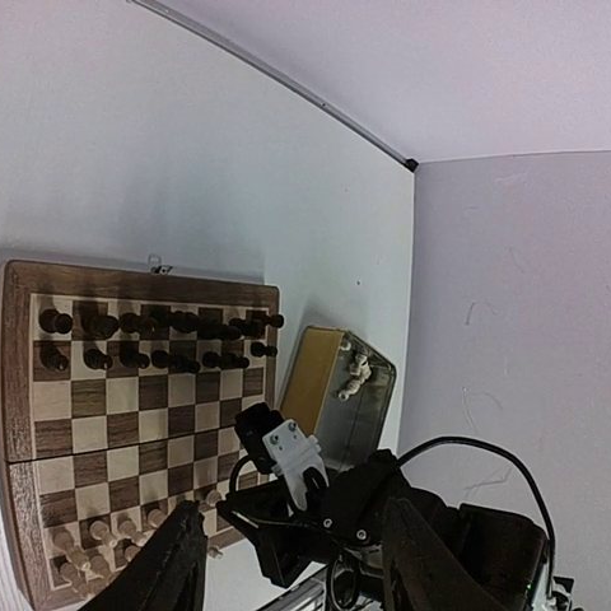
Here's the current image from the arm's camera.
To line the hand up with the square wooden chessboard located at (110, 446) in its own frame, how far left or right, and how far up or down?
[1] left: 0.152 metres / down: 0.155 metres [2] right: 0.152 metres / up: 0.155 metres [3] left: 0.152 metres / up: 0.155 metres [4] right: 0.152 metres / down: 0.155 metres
[1]
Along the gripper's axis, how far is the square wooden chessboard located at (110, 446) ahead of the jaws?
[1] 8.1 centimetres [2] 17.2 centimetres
[2]
